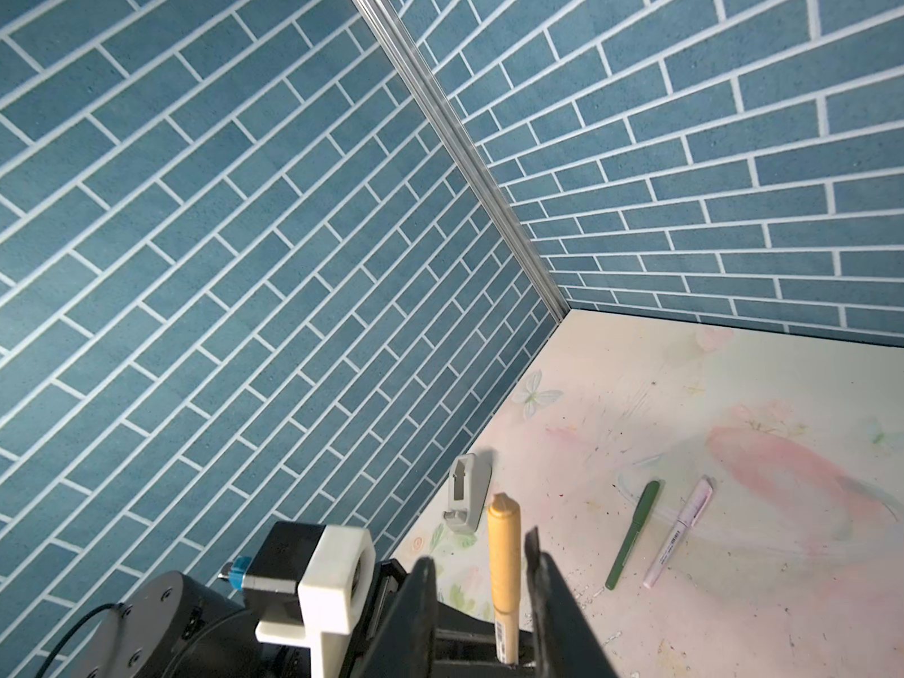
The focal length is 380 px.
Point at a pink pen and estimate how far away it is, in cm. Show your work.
Pixel: (700, 495)
Endpoints: (646, 587), (709, 481)
Span in pixels = √((709 - 646)² + (587 - 481)²) = 123 px
Actual span ≈ 14.2 cm
Distance from the camera = focal length · actual span / span in pixels = 380 · 14.2 / 123 = 43.9 cm
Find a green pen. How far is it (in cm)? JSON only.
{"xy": [647, 498], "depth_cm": 50.0}
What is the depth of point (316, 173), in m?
0.590
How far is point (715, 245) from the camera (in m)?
0.520
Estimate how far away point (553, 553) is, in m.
0.534
